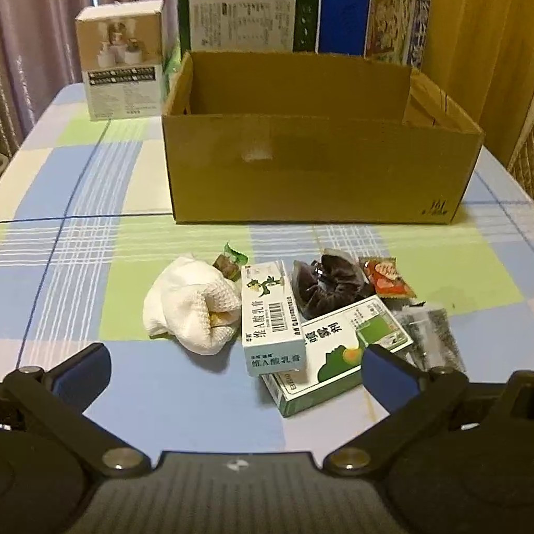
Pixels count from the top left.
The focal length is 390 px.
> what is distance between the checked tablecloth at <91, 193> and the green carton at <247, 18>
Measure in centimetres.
It comes to 33 centimetres.
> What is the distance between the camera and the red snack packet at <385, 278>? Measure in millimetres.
Roughly 344 millimetres.
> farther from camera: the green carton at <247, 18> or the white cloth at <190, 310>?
The green carton is further away.
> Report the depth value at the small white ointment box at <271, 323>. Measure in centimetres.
Depth: 26 centimetres.
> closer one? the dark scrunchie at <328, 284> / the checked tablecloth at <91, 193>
I'd say the dark scrunchie.
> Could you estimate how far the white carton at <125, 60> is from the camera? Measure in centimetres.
Approximately 54 centimetres.
